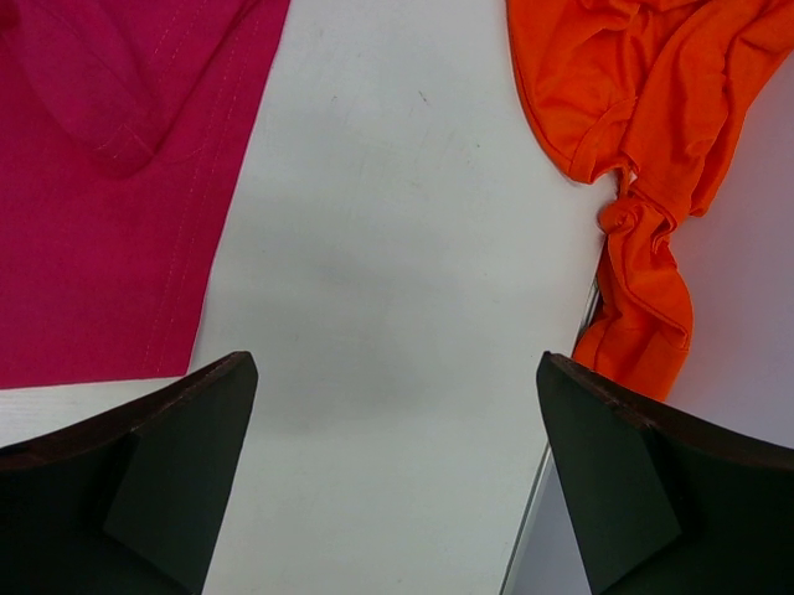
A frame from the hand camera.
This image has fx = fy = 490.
<question>From the wrist camera, does the orange t-shirt located at (x=638, y=87) show up left or right of the gripper?</question>
<answer>right</answer>
<question>From the jaws, how far left or right is the magenta cloth located at (x=130, y=98)? Measure in inches. Positive means right.</question>
<answer>-4.3</answer>
